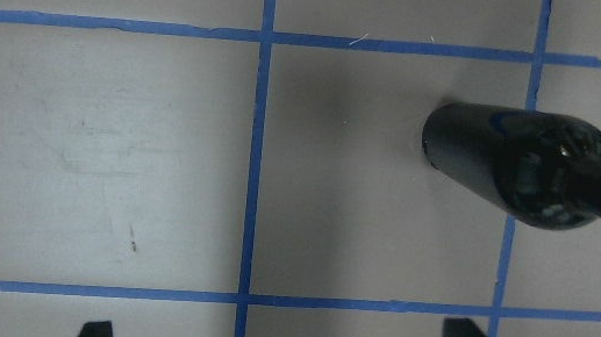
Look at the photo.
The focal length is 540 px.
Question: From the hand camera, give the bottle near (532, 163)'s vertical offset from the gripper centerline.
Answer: A correction of 2.5 cm up.

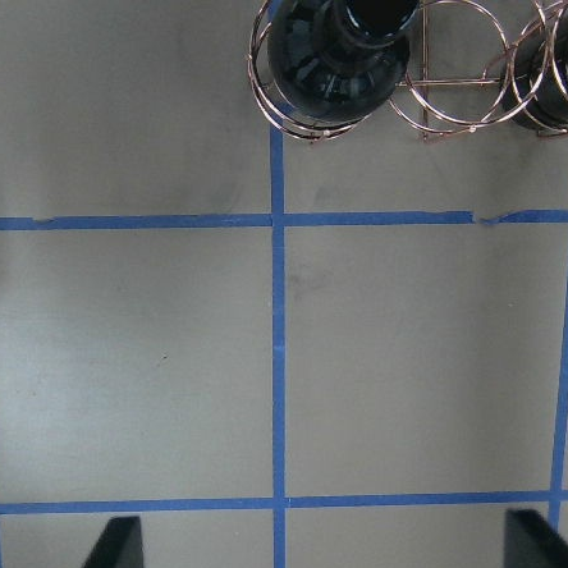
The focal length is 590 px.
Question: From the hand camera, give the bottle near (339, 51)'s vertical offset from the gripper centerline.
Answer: A correction of 16.0 cm up.

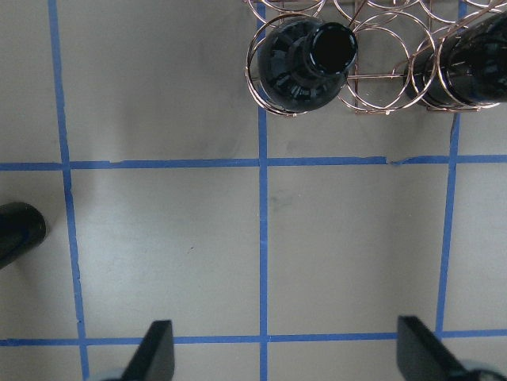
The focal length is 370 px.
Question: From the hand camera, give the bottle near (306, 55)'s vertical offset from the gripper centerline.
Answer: A correction of 12.9 cm up.

